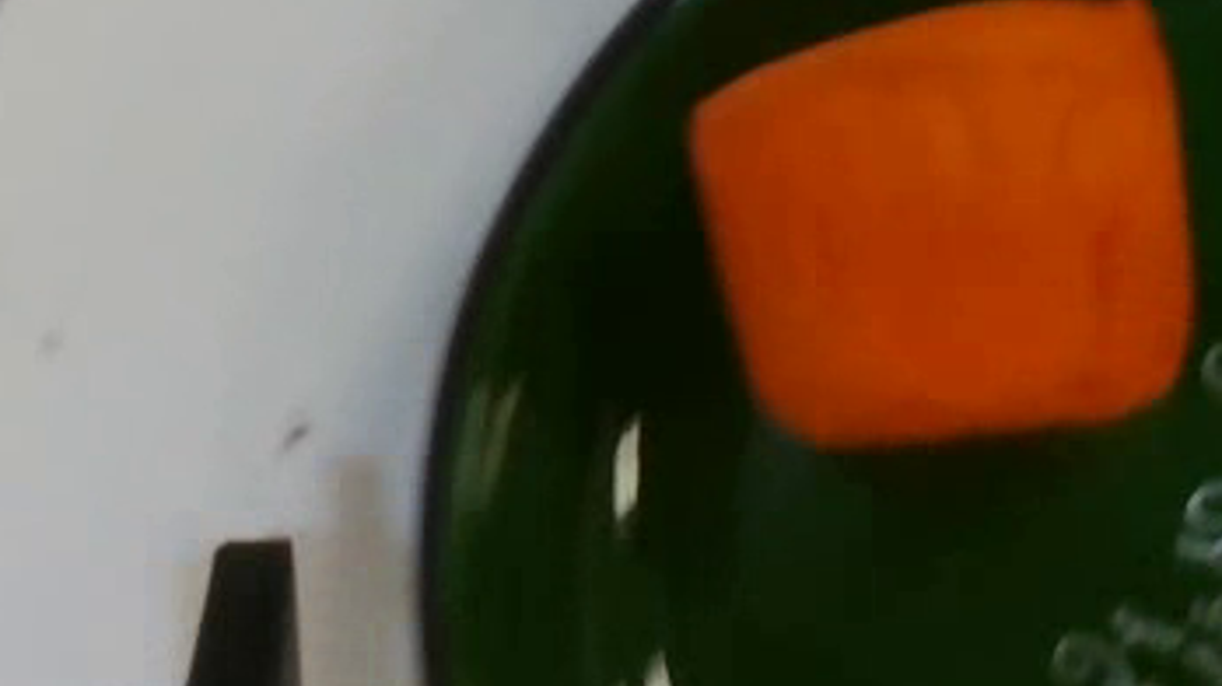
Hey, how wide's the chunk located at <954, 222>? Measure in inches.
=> about 2.3 inches
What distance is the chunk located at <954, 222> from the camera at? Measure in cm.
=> about 24.9 centimetres
